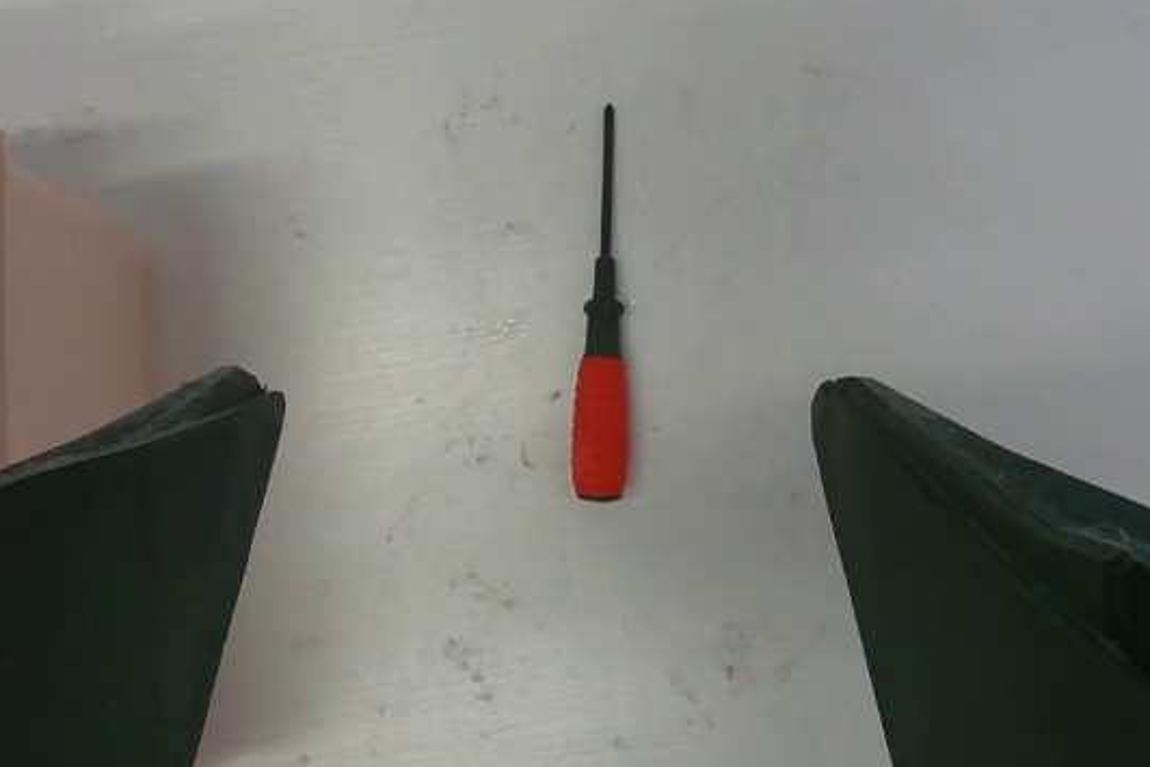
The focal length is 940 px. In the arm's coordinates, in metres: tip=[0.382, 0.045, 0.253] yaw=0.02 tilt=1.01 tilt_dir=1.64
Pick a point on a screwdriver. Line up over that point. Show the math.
Screwdriver: pixel (602, 392)
Where the gripper would land: (594, 390)
Gap right in the image ≈ 0.003 m
Gap up in the image ≈ -0.001 m
Image right, in the arm's axes = (cos(yaw), sin(yaw)) = (cos(0.02), sin(0.02)) = (1.000, 0.020)
Image up, in the arm's axes = (-sin(yaw), cos(yaw)) = (-0.020, 1.000)
Move = gap right × image right + gap up × image up = 0.003 × (1.000, 0.020) + (-0.001) × (-0.020, 1.000) = (0.003, -0.001) m
New position = tip + move = (0.382, 0.045) + (0.003, -0.001) = (0.385, 0.044) m
Distance to move = √(0.003² + (-0.001)²) = 0.003 m
Lined up before the move (within 0.02 m)? 0.003 < 0.02, so yes
